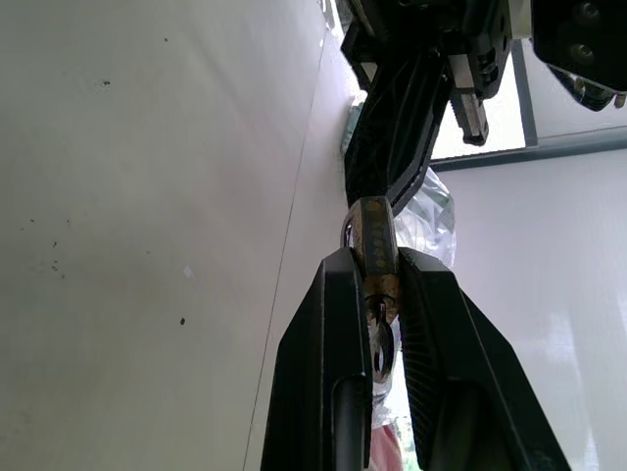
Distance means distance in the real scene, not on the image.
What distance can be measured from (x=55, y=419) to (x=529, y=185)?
0.915 metres

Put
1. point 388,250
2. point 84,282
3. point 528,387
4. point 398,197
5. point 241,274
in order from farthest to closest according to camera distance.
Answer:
1. point 241,274
2. point 84,282
3. point 398,197
4. point 388,250
5. point 528,387

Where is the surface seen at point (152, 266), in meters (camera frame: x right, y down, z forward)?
(-0.079, 0.016, 0.195)

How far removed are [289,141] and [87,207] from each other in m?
0.260

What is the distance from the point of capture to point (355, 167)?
0.399ft

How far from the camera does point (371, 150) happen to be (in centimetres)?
12.0

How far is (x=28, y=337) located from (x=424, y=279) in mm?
135

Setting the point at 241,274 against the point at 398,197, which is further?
the point at 241,274

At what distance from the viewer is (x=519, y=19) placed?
12.6cm

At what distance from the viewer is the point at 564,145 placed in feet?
2.724

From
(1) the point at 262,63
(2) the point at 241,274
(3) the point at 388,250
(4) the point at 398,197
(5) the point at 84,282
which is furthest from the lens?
(1) the point at 262,63

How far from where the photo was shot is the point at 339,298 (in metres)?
0.072

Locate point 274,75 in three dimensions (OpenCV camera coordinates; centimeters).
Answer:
(-3.4, -16.1, 38.7)

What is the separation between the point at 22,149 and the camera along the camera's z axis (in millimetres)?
139

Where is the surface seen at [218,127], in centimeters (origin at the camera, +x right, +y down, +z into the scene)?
(-6.4, -7.7, 27.5)

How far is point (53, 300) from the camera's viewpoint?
143 millimetres

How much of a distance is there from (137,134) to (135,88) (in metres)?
0.025

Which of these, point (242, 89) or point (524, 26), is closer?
point (524, 26)

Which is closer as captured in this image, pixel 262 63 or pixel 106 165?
pixel 106 165

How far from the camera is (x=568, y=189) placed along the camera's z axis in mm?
816

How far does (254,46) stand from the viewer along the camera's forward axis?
1.148 ft

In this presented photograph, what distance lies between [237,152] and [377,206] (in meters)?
0.216
